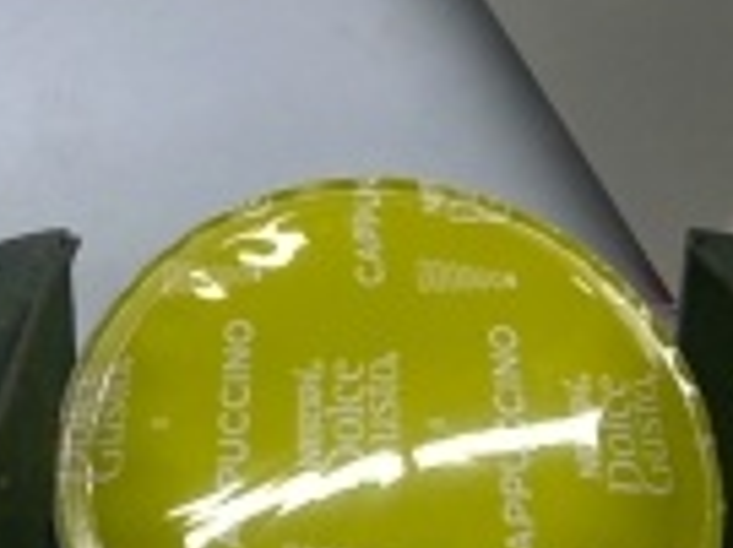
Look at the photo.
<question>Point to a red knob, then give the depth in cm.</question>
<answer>I can't see the red knob here.</answer>
<question>Depth to the yellow-green cappuccino capsule located at [388, 480], please. Tell me briefly.</question>
<answer>Roughly 8 cm.</answer>
